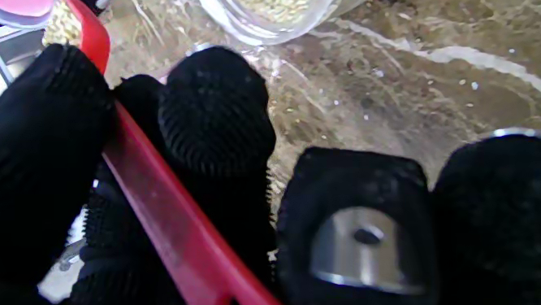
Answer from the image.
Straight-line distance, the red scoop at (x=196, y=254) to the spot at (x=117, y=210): 3.6 cm.
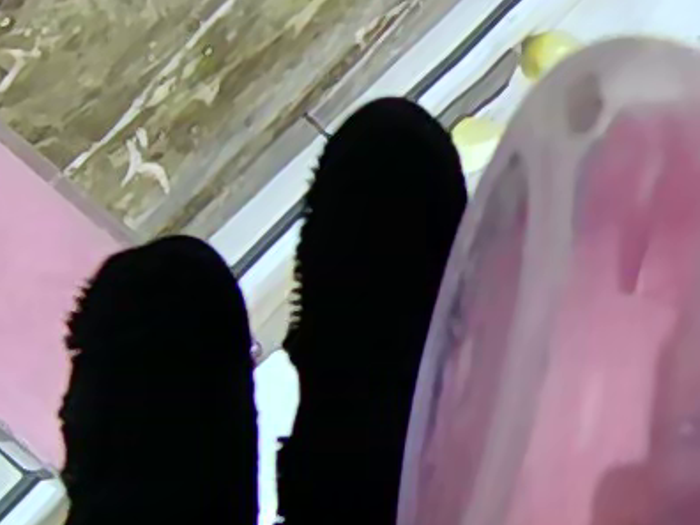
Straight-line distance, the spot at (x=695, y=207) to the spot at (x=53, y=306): 22.0 cm.
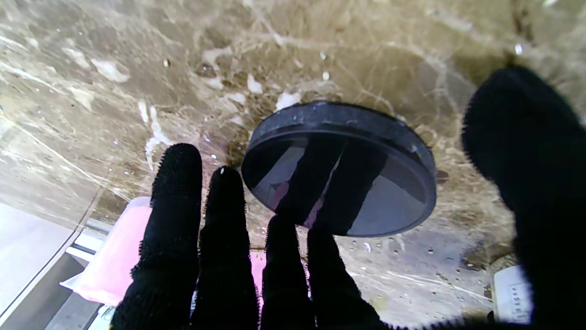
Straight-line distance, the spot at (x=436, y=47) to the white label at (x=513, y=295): 13.8 cm.
